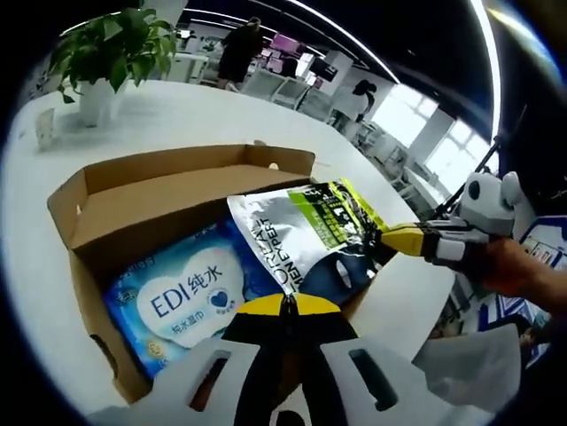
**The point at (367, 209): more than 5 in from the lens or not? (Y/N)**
Y

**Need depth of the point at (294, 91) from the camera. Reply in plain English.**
Around 87.8 in.

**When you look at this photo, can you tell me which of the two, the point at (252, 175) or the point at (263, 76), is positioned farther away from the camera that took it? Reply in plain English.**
The point at (263, 76) is deeper.

